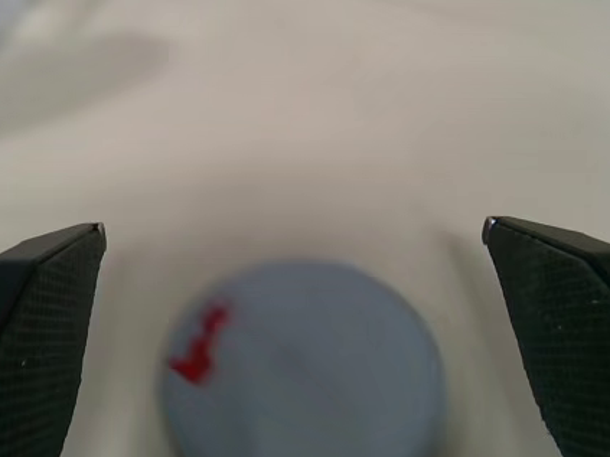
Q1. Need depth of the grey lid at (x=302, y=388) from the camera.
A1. around 0.085 m

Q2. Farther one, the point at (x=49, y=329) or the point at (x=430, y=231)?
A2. the point at (x=430, y=231)

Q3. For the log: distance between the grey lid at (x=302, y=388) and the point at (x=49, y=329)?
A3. around 0.037 m

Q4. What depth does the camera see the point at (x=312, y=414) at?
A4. around 0.083 m

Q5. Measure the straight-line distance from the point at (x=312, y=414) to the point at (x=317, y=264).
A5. around 0.027 m

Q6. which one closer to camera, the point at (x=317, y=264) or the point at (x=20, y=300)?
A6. the point at (x=20, y=300)

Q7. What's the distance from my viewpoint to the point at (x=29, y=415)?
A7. around 0.066 m

